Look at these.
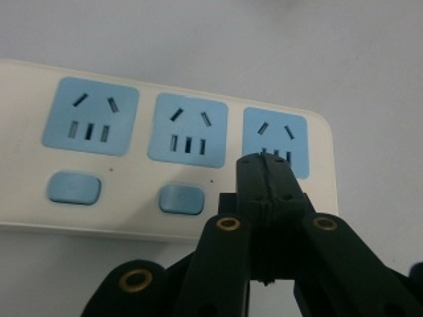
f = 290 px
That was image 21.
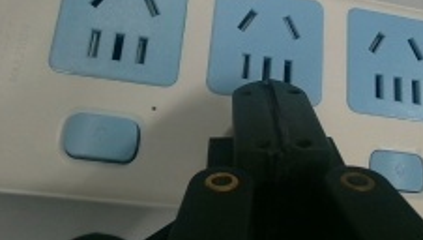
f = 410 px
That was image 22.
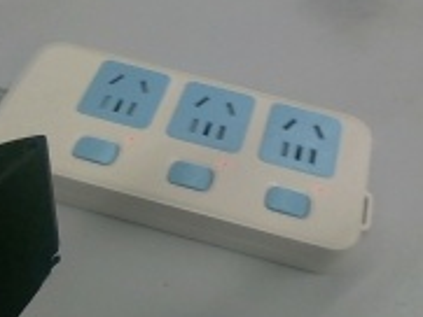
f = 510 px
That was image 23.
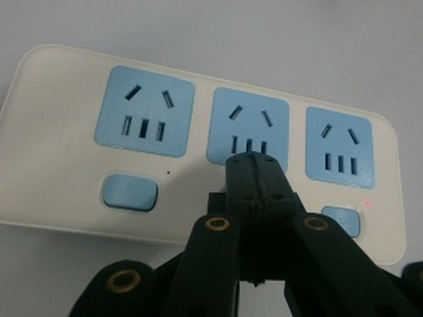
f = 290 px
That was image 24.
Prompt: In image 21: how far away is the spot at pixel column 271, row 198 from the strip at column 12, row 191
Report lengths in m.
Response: 0.099m

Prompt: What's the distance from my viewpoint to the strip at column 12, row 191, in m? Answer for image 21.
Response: 0.114m

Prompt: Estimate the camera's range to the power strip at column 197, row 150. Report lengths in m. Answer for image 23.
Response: 0.223m

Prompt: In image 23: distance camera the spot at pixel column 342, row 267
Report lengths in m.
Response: 0.231m

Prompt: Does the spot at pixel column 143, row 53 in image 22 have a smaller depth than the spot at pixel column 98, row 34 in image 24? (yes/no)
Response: Yes

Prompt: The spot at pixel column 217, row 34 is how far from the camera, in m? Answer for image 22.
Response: 0.116m

